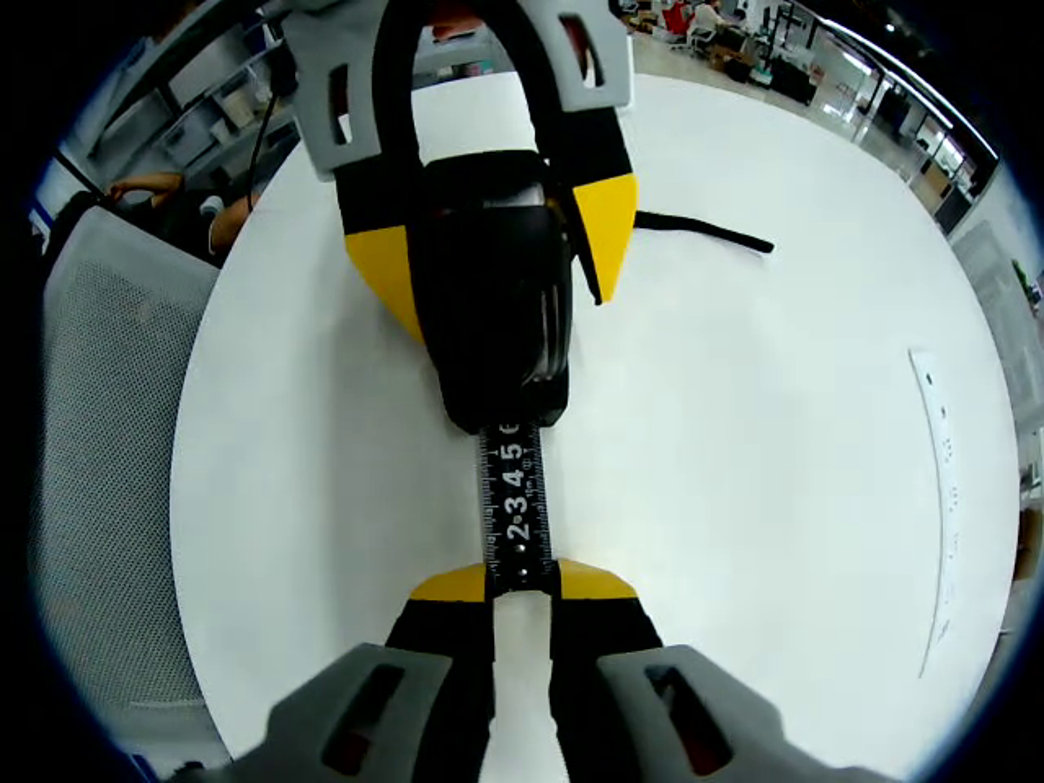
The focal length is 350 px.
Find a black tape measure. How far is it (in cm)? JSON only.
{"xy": [519, 563], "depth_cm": 11.1}
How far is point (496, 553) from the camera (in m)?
0.112
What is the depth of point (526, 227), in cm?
8.0
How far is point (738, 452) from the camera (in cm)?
13.1
